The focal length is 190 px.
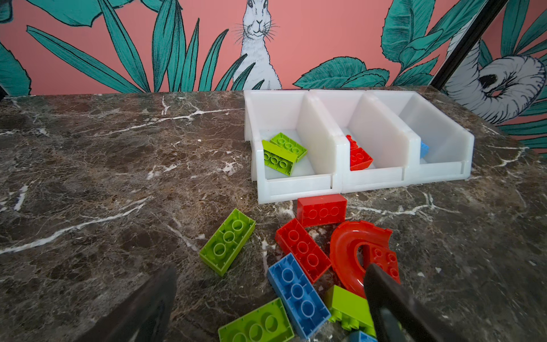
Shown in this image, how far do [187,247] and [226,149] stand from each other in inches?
6.52

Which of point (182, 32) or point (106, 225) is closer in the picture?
point (106, 225)

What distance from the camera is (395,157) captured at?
12.18 inches

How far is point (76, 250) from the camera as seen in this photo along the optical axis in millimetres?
215

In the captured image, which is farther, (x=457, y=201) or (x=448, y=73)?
(x=448, y=73)

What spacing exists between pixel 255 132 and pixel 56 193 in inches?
10.85

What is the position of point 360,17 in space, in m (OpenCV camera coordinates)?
(0.235, -0.351, 0.488)

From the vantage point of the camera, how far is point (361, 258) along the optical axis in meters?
0.24

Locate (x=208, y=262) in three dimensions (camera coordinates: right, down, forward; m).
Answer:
(-0.062, 0.096, 0.203)

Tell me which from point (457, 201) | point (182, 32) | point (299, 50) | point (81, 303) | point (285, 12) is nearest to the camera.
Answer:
point (81, 303)

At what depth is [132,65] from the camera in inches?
16.72

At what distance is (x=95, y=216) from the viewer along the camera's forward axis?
0.24 meters

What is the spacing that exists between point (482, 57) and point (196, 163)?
0.87 m

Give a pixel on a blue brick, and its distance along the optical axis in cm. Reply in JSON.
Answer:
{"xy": [297, 291], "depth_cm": 19.7}

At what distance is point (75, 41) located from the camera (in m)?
0.37

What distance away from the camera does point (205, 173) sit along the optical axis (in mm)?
304

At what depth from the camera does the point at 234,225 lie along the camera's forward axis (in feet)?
0.77

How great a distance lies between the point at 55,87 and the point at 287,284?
1.928ft
